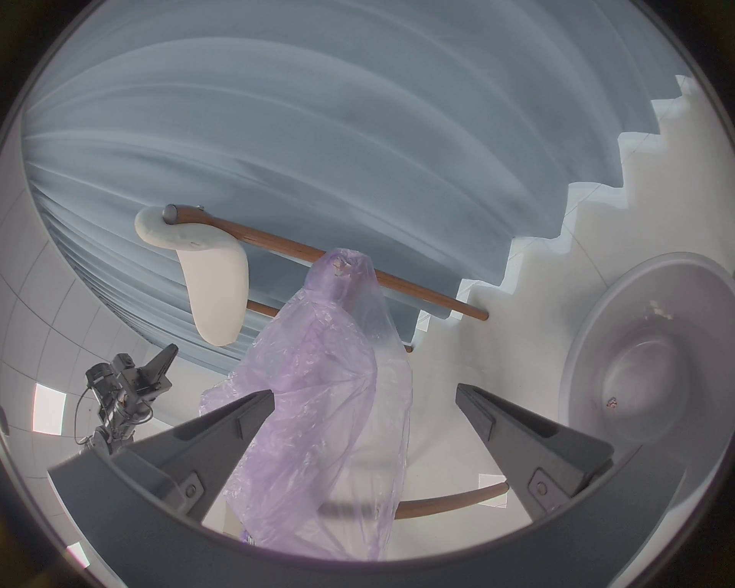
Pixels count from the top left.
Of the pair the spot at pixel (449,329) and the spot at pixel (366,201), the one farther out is the spot at pixel (449,329).
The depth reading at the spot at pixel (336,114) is 0.257 meters.
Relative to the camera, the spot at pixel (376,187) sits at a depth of 0.305 meters.
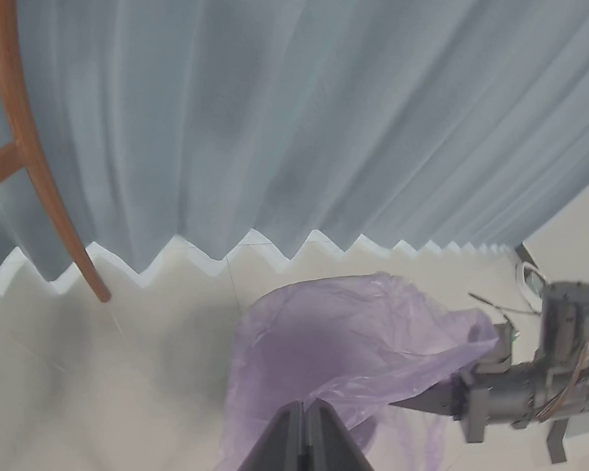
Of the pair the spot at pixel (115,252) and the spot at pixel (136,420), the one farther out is the spot at pixel (115,252).
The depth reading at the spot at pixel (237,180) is 0.426 meters.
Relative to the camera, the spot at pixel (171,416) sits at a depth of 0.369 meters.
